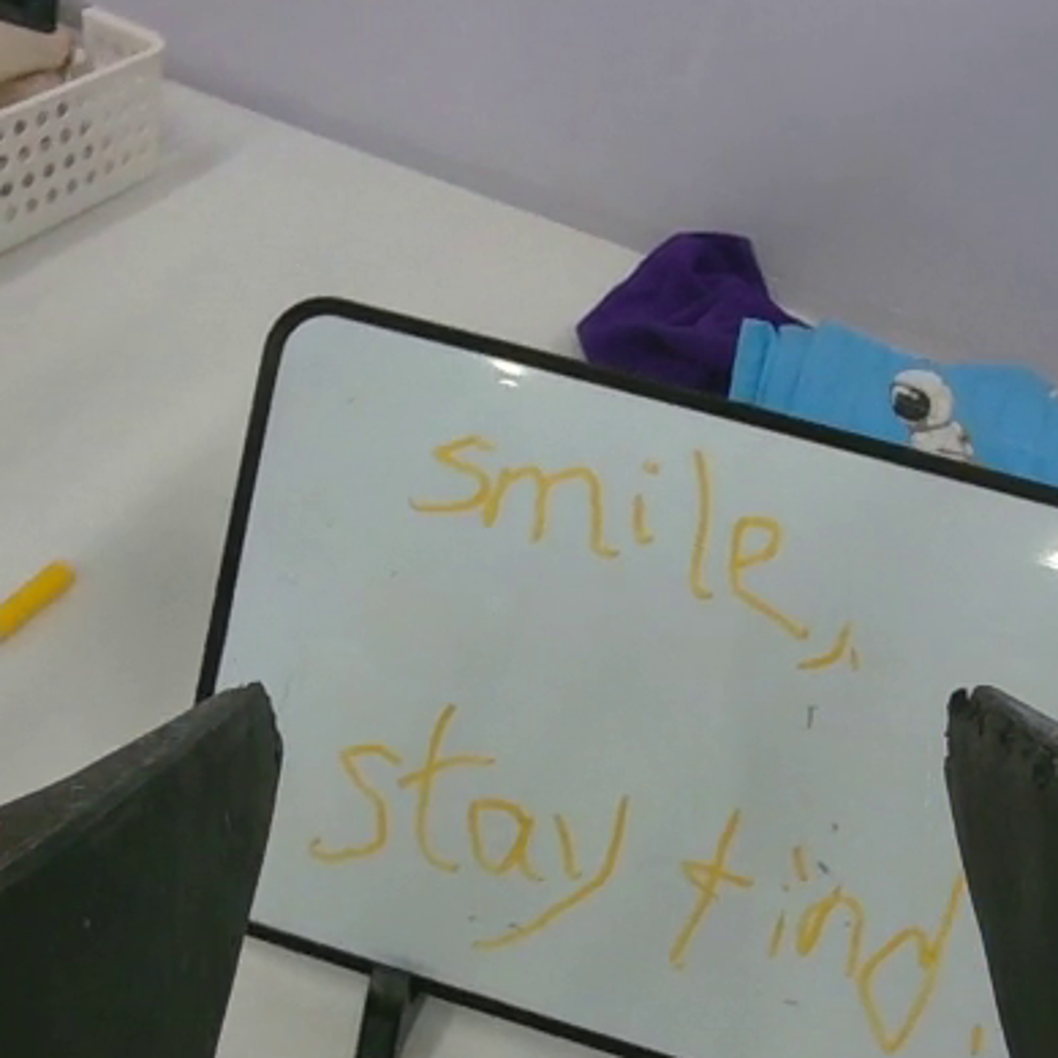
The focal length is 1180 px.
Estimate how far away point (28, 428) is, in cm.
56.8
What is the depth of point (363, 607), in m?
0.369
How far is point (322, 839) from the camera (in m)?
0.383
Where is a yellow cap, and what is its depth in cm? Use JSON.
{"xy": [53, 583], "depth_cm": 50.1}
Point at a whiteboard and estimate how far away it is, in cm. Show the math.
Pixel: (613, 686)
Opposite edges: (600, 1044), (770, 414)
Size in pixels = sqrt((770 - 600)^2 + (1044 - 414)^2) = 653 px
True size ≈ 20.9 cm
Distance from the camera = focal length * true size / size in pixels = 1180 * 20.9 / 653 = 37.8 cm
